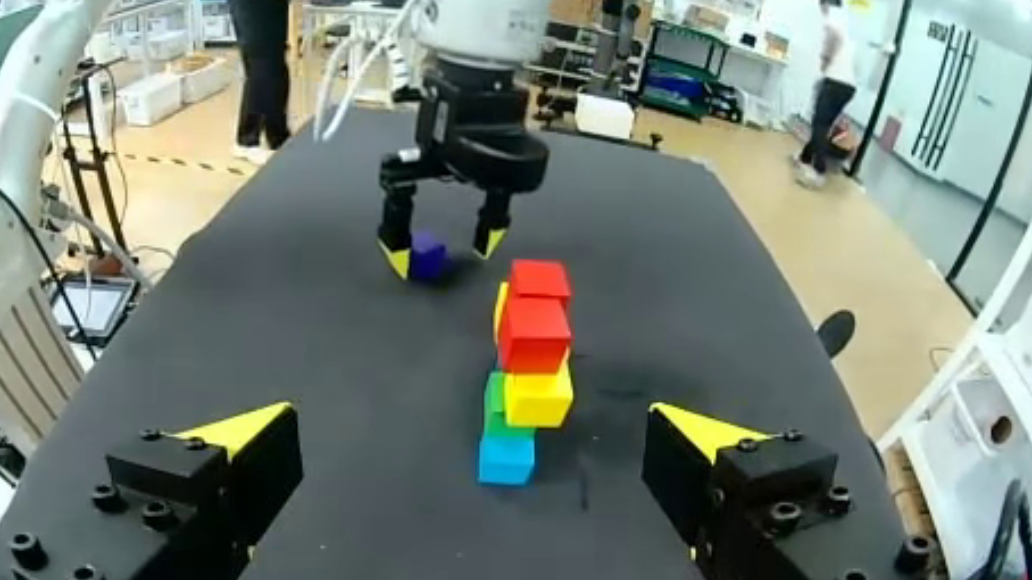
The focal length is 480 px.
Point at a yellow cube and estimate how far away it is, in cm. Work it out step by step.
Pixel: (537, 396)
Edges: (505, 403), (572, 390)
Apparent size = sqrt((572 - 505)^2 + (403 - 390)^2) = 68 px
Actual size: about 3.6 cm
Depth = focal length * actual size / apparent size = 480 * 3.6 / 68 = 25.4 cm
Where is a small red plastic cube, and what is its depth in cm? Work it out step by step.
Pixel: (533, 276)
Edges: (513, 273), (568, 285)
Apparent size = sqrt((568 - 513)^2 + (285 - 273)^2) = 56 px
Actual size: about 3.2 cm
Depth = focal length * actual size / apparent size = 480 * 3.2 / 56 = 27.4 cm
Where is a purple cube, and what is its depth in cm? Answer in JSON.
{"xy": [426, 249], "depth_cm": 42.6}
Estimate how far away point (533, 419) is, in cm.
24.8
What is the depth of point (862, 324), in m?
1.699
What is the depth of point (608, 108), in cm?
254.4
